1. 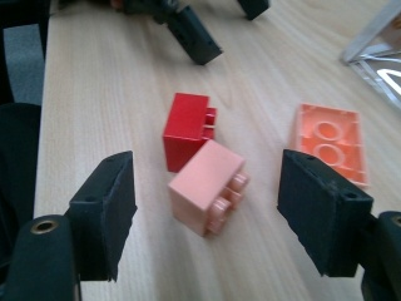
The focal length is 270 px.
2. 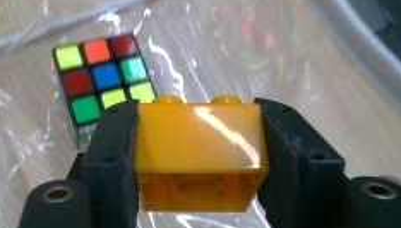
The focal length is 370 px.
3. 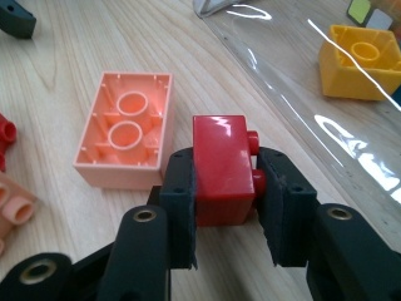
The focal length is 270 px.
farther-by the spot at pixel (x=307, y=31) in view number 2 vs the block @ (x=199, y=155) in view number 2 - 0.264m
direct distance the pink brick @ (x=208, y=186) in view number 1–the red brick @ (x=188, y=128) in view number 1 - 0.033m
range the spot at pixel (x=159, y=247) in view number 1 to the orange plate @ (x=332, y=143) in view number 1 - 0.101m
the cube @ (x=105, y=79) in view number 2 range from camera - 0.230m
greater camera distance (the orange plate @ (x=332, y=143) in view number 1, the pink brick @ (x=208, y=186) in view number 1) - The orange plate
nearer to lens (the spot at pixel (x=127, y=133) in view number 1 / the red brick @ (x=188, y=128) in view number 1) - The red brick @ (x=188, y=128) in view number 1
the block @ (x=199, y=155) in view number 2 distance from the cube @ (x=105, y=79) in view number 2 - 0.154m
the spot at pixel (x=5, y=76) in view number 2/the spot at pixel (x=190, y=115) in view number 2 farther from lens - The spot at pixel (x=5, y=76) in view number 2
